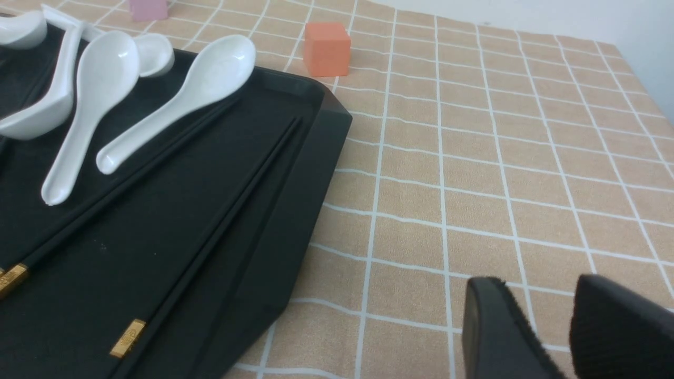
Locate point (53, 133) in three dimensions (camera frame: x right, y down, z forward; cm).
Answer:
(-21.0, -4.6, 34.3)

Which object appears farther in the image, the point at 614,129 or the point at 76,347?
the point at 614,129

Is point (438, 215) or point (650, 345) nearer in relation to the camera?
point (650, 345)

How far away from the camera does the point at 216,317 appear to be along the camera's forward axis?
0.806 feet

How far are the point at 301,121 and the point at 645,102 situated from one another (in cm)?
36.9

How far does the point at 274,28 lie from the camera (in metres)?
0.52

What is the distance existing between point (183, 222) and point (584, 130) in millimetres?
364

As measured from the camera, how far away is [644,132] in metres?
0.46

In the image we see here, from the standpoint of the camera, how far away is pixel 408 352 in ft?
0.84

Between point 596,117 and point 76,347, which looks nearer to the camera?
point 76,347

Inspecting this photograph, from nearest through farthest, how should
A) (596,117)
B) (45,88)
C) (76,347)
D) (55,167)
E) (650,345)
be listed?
(650,345) < (76,347) < (55,167) < (45,88) < (596,117)

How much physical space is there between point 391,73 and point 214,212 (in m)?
0.27

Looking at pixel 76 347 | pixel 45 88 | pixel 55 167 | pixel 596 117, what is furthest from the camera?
pixel 596 117

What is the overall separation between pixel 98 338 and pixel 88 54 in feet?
0.74

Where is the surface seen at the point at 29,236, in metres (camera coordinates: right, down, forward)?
(-0.182, 0.022, 0.275)

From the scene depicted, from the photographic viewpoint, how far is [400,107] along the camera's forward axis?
0.44m

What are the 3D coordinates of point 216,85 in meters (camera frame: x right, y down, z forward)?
(-0.104, -0.090, 0.382)

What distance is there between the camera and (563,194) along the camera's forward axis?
37.1cm

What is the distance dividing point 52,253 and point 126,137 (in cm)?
9.1

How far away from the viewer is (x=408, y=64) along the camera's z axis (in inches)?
20.18

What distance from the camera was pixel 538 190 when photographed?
0.37 metres

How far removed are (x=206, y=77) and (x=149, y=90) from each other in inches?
2.09

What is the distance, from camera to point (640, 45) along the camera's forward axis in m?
0.62
